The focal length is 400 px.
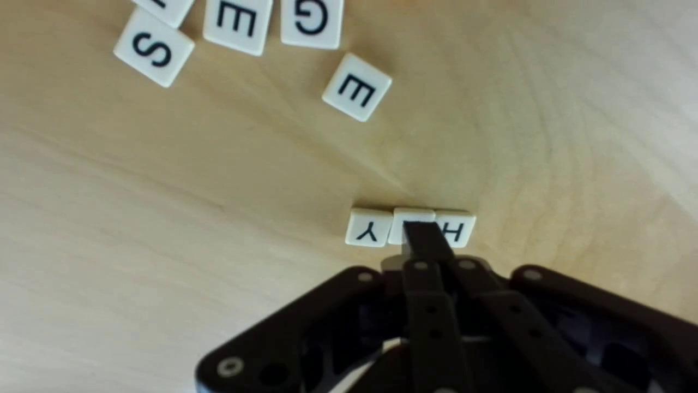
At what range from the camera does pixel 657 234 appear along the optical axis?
0.641 ft

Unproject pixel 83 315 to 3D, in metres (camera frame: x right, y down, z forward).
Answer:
(-0.139, 0.060, 0.207)

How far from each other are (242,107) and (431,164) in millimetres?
77

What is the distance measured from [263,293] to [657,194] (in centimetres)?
19.1

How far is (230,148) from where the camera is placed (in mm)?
154

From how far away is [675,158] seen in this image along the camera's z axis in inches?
6.64

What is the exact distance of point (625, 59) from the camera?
14.2 cm

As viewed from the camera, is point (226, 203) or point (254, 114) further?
point (226, 203)

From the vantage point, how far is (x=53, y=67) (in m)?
0.133

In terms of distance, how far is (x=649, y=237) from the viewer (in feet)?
0.644

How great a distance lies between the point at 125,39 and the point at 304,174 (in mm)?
76

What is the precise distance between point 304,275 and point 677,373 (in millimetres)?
146

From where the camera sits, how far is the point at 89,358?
230mm

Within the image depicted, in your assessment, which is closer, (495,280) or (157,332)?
(495,280)

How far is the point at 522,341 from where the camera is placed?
0.086m

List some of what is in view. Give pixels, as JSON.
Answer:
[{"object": "cropped tile", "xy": [166, 8]}]

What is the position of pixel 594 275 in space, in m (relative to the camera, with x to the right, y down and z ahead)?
(0.128, 0.040, 0.211)

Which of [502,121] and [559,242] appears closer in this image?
[502,121]
